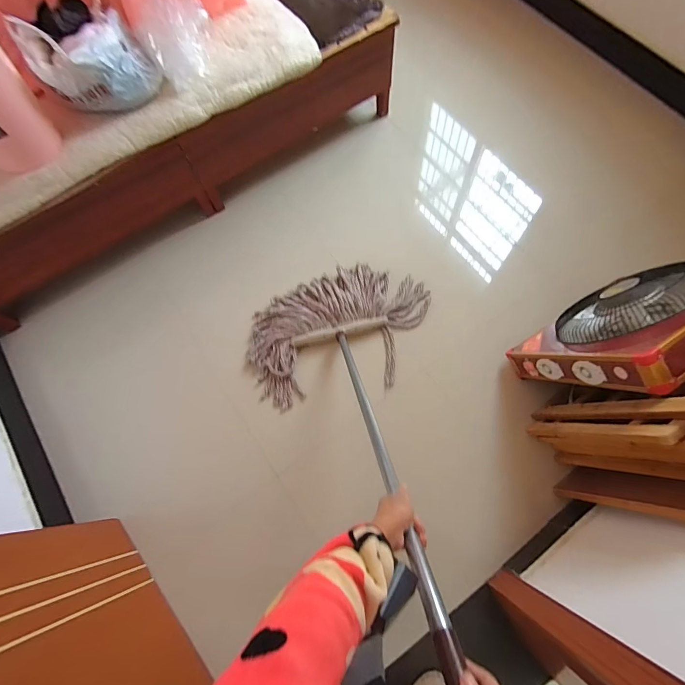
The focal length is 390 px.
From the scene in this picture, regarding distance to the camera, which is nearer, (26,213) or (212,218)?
(26,213)

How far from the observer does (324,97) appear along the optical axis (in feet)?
5.126

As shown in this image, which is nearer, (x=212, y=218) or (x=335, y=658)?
(x=335, y=658)

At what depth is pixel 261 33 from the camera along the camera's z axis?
1379 mm

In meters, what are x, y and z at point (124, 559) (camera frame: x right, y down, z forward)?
(-0.641, 0.641, 1.150)

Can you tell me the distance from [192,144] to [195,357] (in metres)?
0.778

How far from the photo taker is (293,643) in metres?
0.297

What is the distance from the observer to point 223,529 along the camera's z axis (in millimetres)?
1261

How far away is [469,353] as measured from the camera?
141.7 cm

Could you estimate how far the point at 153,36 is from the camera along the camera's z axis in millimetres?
1219

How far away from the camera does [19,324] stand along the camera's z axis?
1497 mm

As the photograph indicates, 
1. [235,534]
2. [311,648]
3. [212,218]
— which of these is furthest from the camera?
[212,218]

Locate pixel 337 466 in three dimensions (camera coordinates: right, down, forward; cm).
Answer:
(-1.4, 42.0, 129.8)

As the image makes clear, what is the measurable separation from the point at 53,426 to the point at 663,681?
5.890 feet

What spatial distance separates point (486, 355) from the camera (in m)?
1.407

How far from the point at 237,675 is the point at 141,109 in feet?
5.070

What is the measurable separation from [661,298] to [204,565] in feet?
5.060

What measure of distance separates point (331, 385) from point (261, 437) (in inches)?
11.81

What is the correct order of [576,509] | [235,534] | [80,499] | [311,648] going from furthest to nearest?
[80,499], [235,534], [576,509], [311,648]

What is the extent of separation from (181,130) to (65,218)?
47.8cm

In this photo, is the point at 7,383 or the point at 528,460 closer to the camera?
the point at 528,460

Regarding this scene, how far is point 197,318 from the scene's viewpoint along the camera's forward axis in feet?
5.148

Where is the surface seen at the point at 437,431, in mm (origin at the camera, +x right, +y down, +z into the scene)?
(346, 323, 1380)
